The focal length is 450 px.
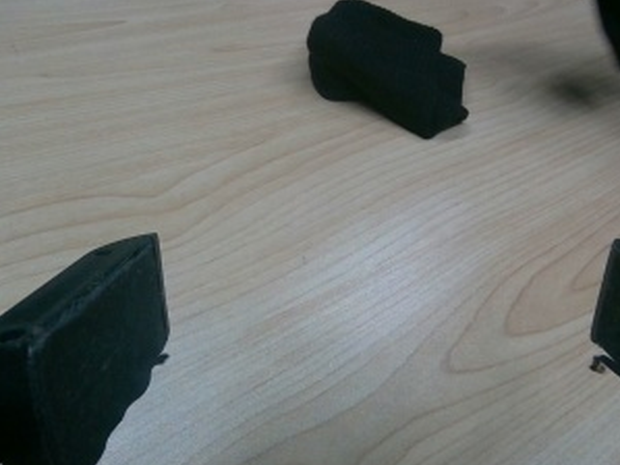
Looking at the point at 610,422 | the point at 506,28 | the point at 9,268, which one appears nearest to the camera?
the point at 610,422

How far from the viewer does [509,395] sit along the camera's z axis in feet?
0.44

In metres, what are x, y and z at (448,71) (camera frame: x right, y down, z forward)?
(0.079, -0.091, 0.249)

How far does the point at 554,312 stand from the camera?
0.517 ft

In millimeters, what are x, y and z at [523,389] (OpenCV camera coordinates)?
(67, 49, 136)

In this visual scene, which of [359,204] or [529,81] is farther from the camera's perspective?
[529,81]

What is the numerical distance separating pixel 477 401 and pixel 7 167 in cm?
19.6

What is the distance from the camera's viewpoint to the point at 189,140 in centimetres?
20.9

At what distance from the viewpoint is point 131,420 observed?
12.2 cm

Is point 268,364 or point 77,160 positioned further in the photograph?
point 77,160

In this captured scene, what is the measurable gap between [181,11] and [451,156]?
0.21 meters

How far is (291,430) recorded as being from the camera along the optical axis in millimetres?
123

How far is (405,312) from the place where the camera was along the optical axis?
0.15 m

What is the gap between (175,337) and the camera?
14.0 cm

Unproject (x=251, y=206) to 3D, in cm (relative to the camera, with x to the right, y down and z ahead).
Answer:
(-2.3, -1.0, 18.3)

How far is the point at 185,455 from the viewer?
117mm

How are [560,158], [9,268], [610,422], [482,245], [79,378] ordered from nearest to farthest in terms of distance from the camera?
[79,378] → [610,422] → [9,268] → [482,245] → [560,158]

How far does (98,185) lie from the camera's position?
18.3cm

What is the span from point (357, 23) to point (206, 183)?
0.433 feet

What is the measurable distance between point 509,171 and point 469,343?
106mm

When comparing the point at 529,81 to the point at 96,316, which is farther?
the point at 529,81

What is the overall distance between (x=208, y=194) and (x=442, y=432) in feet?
0.40
